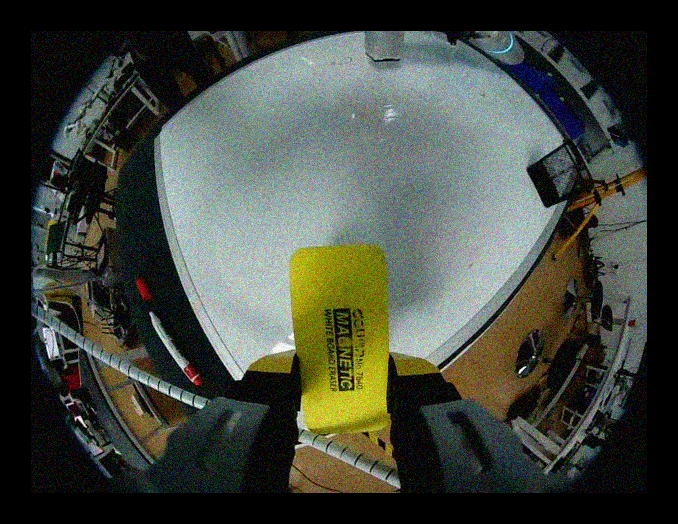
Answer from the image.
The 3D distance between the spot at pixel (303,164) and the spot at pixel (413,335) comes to 20.7 centimetres.
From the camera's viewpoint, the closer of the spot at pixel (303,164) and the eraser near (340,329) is the eraser near (340,329).
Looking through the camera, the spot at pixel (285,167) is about 19.4 centimetres away.
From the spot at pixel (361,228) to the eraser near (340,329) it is 11.9 centimetres.
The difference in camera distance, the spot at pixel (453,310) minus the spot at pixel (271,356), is 9.2 centimetres.
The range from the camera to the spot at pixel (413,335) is 18.0 centimetres.
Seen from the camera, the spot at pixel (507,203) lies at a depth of 18.8 centimetres.
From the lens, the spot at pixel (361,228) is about 18.7 centimetres away.
